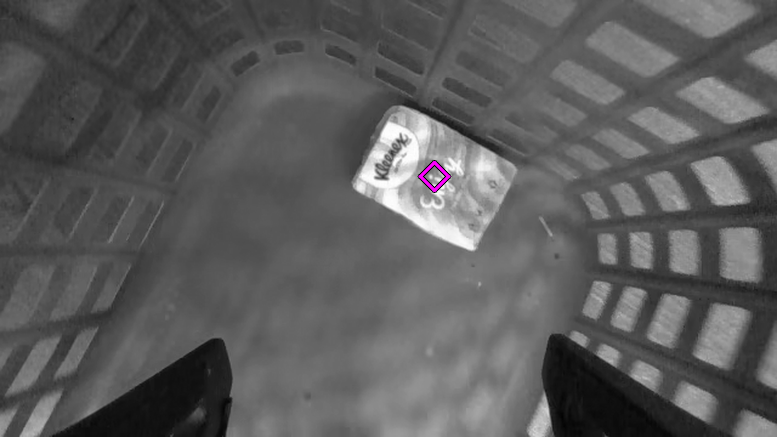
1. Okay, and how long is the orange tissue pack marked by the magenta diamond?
0.094m
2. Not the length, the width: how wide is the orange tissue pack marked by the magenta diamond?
0.065m
